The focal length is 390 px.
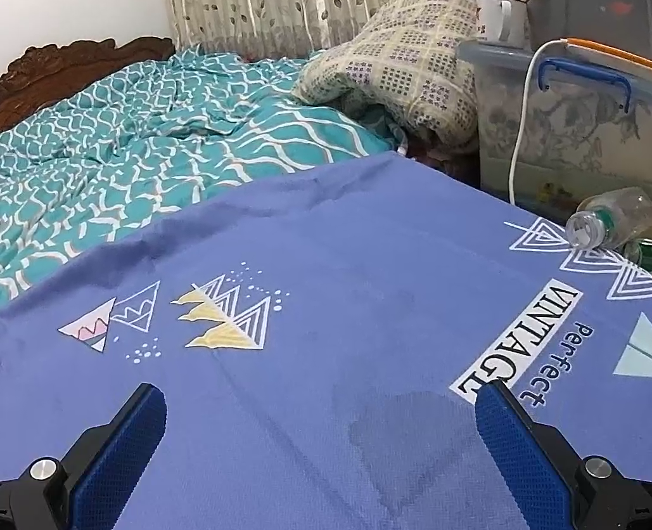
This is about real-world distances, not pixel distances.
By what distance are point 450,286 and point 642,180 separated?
0.427 m

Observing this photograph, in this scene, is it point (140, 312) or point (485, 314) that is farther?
point (140, 312)

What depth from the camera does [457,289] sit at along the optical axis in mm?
348

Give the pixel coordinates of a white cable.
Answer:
(524, 110)

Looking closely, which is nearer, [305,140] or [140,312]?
[140,312]

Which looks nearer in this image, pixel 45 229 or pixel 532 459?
pixel 532 459

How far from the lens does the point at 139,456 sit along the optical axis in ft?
0.287

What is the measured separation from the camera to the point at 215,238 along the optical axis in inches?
20.21

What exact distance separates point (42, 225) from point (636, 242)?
42.19 inches

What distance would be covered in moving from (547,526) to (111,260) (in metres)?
0.531

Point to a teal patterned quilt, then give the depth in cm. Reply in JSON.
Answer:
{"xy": [155, 155], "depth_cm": 94.4}

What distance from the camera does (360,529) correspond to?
18.8 centimetres

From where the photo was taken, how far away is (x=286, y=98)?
100.0 cm

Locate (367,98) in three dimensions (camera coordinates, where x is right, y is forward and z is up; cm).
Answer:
(8.7, 77.3, 35.4)

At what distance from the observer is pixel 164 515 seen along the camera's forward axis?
7.96 inches

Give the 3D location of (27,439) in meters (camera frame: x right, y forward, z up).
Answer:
(-0.280, 0.257, -0.159)

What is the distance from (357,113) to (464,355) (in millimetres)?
701

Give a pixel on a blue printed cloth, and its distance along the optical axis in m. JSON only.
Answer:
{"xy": [307, 491], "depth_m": 0.213}

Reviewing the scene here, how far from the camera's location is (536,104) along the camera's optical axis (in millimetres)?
524

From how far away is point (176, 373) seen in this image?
31.4 cm
